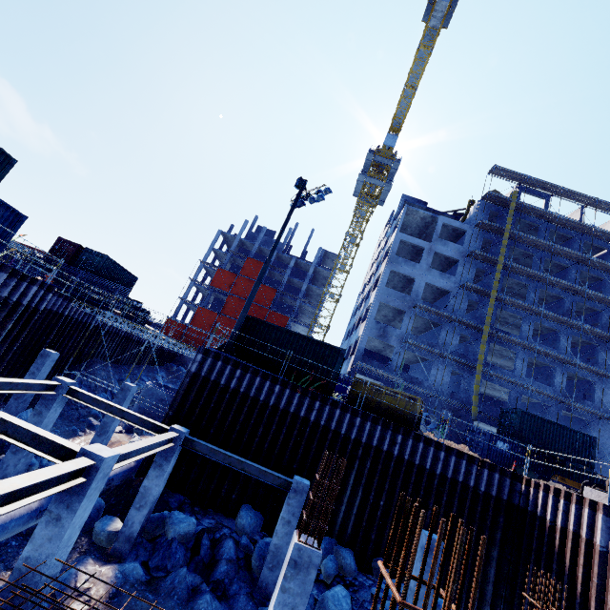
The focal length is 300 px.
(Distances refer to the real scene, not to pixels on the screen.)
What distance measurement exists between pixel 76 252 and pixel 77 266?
1678 millimetres

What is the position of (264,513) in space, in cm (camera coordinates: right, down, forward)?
(-170, 875, 1282)

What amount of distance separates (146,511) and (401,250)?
34.9m

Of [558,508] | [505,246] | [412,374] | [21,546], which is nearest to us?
[21,546]

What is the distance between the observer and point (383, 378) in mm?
30125

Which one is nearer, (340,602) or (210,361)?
(340,602)

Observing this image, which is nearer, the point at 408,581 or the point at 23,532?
the point at 408,581

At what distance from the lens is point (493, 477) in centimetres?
1356

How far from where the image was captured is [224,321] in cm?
5369

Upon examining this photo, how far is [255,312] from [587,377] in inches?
1754

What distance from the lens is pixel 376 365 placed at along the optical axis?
3048 cm

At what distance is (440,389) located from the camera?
98.5 feet

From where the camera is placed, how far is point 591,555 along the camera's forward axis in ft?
32.6

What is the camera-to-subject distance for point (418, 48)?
4062 centimetres

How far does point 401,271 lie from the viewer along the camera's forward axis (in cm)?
3350

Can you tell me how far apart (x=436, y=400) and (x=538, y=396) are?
10.4m

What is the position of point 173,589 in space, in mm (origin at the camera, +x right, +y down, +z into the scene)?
(-3938, 8548, 9164)

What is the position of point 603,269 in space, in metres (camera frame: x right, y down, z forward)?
(33.06, -3.96, 33.75)

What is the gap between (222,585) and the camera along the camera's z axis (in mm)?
10062

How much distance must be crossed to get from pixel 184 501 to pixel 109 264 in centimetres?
2659

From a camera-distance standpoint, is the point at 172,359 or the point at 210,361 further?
the point at 172,359

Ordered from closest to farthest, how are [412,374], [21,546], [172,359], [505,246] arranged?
[21,546]
[505,246]
[412,374]
[172,359]

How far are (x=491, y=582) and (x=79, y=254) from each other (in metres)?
39.1
